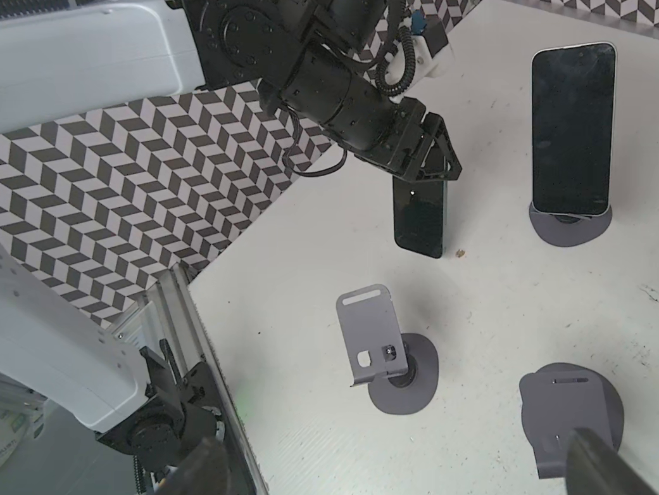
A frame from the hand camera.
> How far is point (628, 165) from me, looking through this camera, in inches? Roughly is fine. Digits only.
17
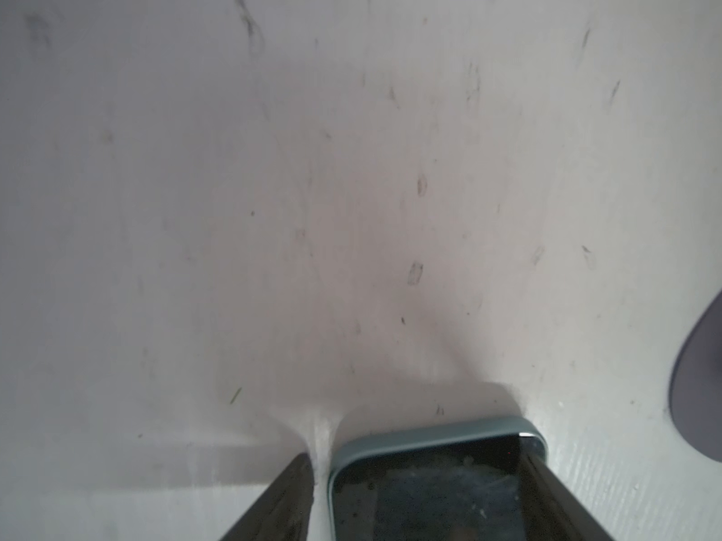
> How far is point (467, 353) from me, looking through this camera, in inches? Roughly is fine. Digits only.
4
